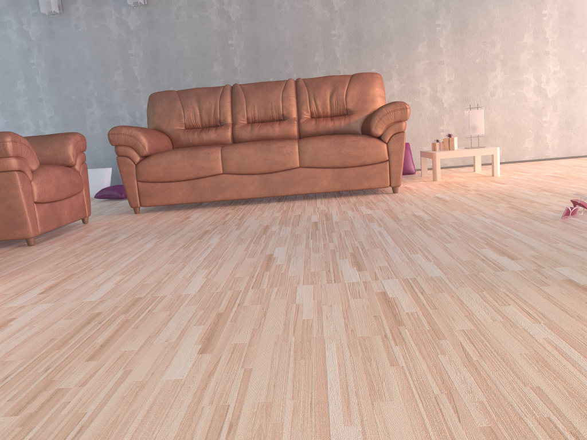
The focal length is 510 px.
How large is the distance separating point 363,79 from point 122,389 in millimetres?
3735

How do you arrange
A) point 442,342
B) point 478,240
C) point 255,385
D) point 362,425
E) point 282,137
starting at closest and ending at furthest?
1. point 362,425
2. point 255,385
3. point 442,342
4. point 478,240
5. point 282,137

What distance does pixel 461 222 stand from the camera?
2424mm

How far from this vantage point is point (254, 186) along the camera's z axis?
3700mm

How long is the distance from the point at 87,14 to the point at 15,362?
16.2 feet

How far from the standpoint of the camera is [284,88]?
4.33m

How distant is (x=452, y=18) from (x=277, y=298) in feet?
14.9

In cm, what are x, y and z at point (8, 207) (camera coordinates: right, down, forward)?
(-152, -7, 270)

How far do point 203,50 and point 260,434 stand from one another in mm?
4964

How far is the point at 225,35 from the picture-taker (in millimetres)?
5211

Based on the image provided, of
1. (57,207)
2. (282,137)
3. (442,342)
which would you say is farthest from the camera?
(282,137)

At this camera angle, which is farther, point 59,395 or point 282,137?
point 282,137

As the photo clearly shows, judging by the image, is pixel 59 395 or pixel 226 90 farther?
pixel 226 90

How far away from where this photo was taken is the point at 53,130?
544cm

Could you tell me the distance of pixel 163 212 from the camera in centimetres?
373

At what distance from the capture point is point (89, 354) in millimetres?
1217

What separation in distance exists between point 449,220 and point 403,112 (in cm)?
130

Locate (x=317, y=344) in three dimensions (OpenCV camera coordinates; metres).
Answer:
(0.06, 0.29, 1.16)

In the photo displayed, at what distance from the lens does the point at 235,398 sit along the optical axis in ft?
3.12

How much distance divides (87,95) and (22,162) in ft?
9.60

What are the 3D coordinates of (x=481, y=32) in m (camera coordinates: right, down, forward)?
(1.89, -1.89, 5.11)

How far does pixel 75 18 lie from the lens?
5.23 m

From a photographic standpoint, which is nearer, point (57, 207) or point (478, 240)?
point (478, 240)
